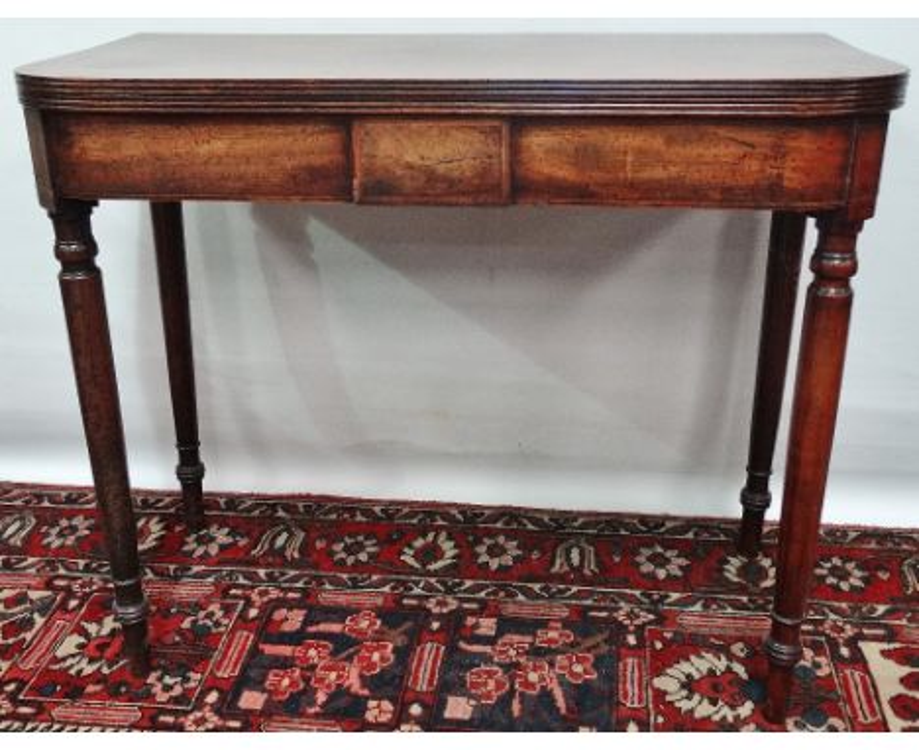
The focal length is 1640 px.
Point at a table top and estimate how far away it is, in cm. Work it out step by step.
Position in the image: (472, 73)
Edge pixels: (16, 73), (904, 73)
Span in pixels = 904 - 16 = 888 px
Real span ~ 92.0 cm
Distance from the camera = focal length * real span / span in pixels = 1640 * 92.0 / 888 = 169.9 cm
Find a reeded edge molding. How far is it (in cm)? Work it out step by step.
Position in the image: (480, 97)
Edge pixels: (24, 97), (896, 97)
Span in pixels = 896 - 24 = 872 px
Real span ~ 88.1 cm
Distance from the camera = focal length * real span / span in pixels = 1640 * 88.1 / 872 = 165.7 cm
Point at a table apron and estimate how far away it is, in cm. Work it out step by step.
Position in the image: (454, 160)
Edge pixels: (48, 154), (849, 165)
Span in pixels = sqrt((849 - 48)**2 + (165 - 154)**2) = 801 px
Real span ~ 82.8 cm
Distance from the camera = focal length * real span / span in pixels = 1640 * 82.8 / 801 = 169.5 cm
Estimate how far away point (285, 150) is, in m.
1.713
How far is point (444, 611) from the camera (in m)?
2.145
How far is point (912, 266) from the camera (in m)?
2.235
